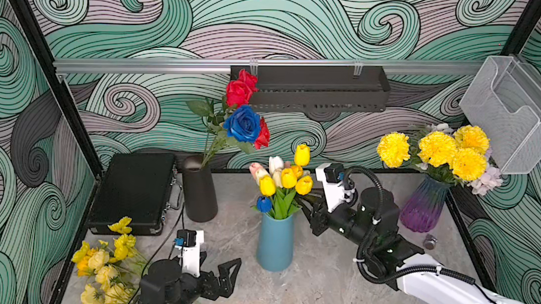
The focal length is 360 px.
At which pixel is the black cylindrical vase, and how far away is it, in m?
(198, 178), 0.980 m
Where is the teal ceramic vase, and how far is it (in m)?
(275, 234), 0.873 m
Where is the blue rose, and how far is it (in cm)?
(244, 124), 70.4 cm
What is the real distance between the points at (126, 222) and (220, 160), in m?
0.396
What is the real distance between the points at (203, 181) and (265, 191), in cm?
27.5
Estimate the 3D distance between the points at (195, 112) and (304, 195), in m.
0.304
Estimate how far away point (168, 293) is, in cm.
61.2
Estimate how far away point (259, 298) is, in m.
0.941
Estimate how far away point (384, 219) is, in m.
0.606
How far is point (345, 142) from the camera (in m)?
1.201
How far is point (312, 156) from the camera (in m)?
1.241
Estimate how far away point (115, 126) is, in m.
1.154
